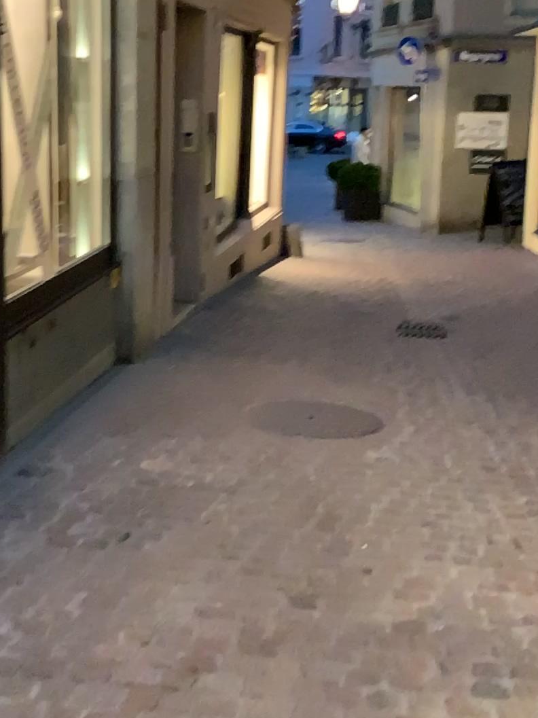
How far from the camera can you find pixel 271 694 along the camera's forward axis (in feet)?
8.81

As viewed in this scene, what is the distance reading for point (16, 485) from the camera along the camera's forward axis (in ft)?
13.4

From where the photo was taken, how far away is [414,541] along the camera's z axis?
3.74 m

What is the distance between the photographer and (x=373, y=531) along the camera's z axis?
12.5 ft

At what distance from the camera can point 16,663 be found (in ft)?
9.03

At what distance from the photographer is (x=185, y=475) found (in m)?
4.29

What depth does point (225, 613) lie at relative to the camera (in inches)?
123

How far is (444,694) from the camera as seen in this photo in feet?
8.97

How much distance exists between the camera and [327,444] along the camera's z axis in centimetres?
475
